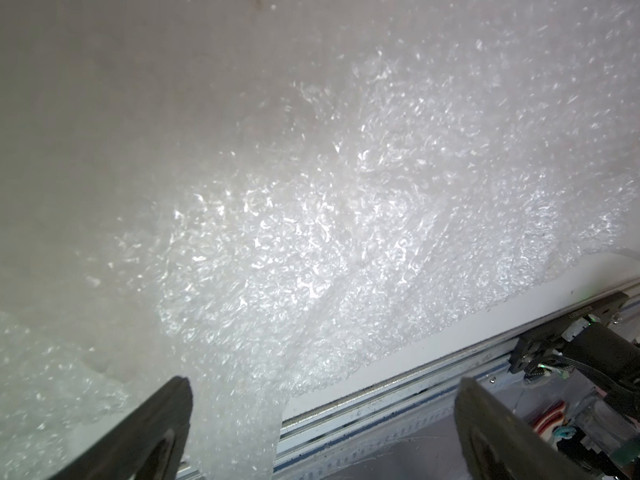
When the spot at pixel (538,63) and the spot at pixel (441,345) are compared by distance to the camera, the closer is the spot at pixel (538,63).
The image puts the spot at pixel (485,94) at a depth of 14.8 centimetres.
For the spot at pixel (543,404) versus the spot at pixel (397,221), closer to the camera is the spot at pixel (397,221).
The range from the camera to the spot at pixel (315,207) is 14.6 centimetres.
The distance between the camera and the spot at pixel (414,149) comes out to 15.0 centimetres.
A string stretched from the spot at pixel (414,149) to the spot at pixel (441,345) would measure 20.9 centimetres.
